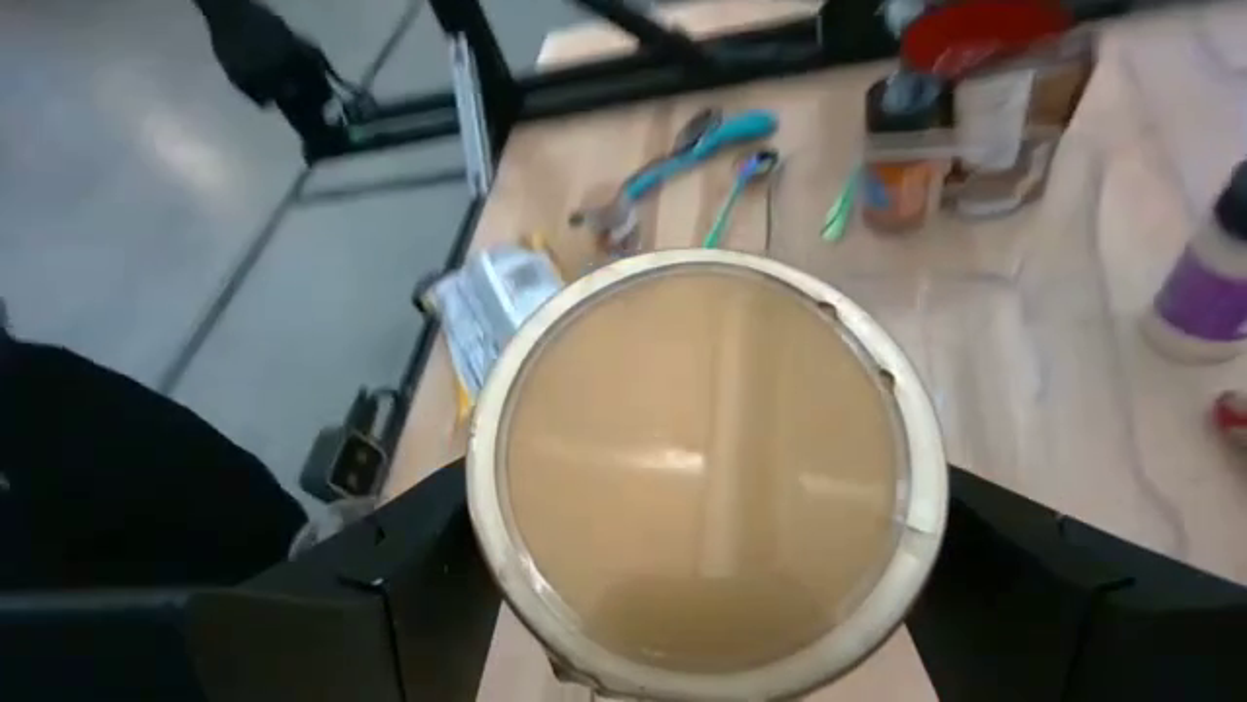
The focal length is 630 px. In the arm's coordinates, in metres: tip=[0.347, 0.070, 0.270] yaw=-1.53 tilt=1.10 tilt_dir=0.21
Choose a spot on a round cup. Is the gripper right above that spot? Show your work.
Round cup: pixel (704, 468)
Going straight down, the gripper lands at: (687, 461)
Gap right in the picture: about 0.006 m
Gap up in the picture: about -0.016 m
Picture right, in the arm's axes = (cos(yaw), sin(yaw)) = (cos(-1.53), sin(-1.53)) = (0.041, -0.999)
Picture up, in the arm's axes = (-sin(yaw), cos(yaw)) = (0.999, 0.041)
Move = gap right * picture right + gap up * picture up = 0.006 * (0.041, -0.999) + (-0.016) * (0.999, 0.041) = (-0.016, -0.007) m
Goal = tip + move = (0.347, 0.070) + (-0.016, -0.007) = (0.331, 0.063) m
Length of the move = sqrt((-0.016)^2 + (-0.007)^2) = 0.017 m
Lined up (within 0.02 m)? 0.017 < 0.02, so yes
